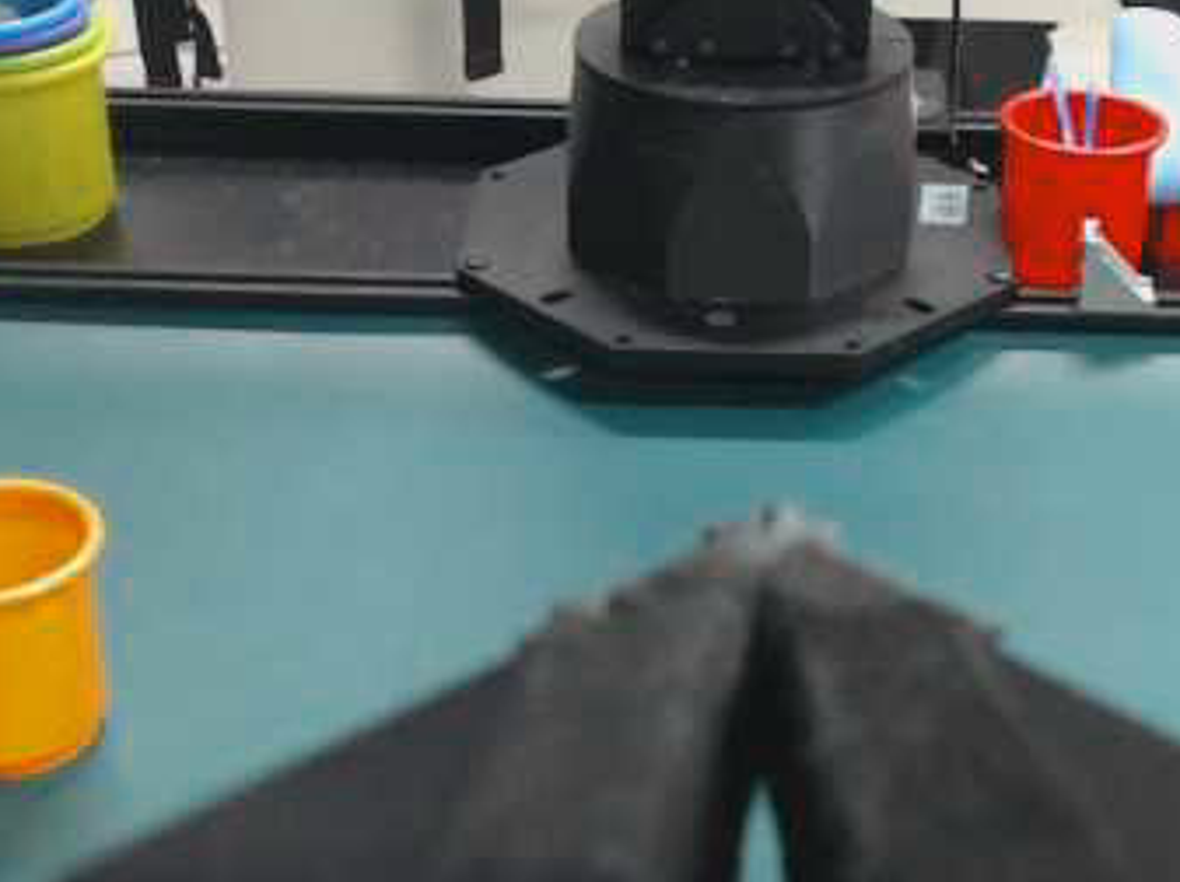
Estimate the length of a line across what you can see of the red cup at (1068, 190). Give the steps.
Actual span ≈ 5.5 cm
Edge pixels: (1003, 190), (1150, 190)
Span in the image = 1150 - 1003 = 147 px
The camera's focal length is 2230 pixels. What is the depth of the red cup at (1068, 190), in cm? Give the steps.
Distance = focal length * actual span / span in the image = 2230 * 5.5 / 147 = 83.4 cm
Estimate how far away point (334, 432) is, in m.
0.763
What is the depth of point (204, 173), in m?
0.951
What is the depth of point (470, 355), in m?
0.816
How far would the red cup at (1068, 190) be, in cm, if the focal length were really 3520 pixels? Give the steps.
Distance = focal length * actual span / span in the image = 3520 * 5.5 / 147 = 131.7 cm
